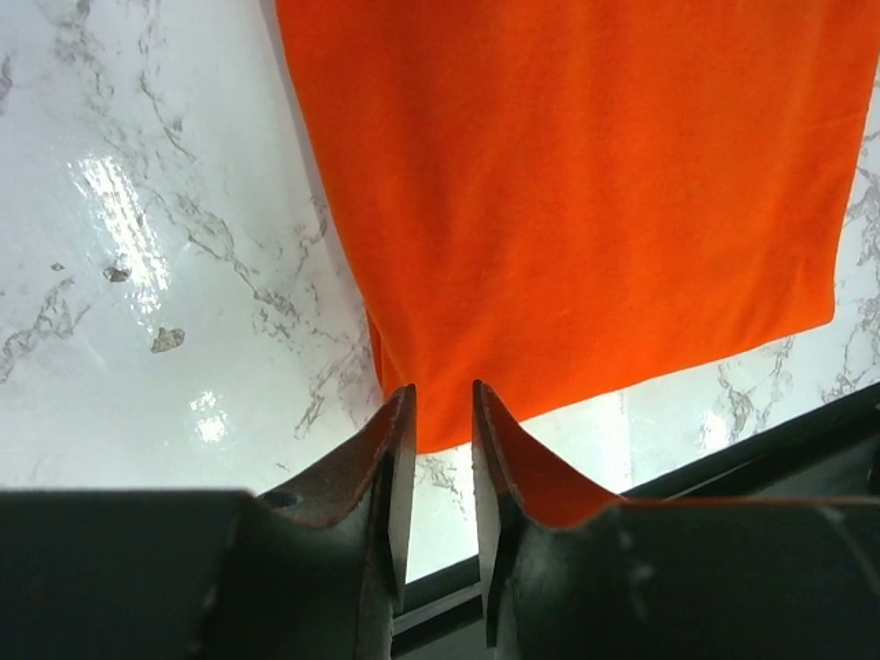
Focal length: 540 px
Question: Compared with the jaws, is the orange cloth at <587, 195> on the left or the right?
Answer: Right

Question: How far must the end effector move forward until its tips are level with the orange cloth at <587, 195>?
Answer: 7.5 cm

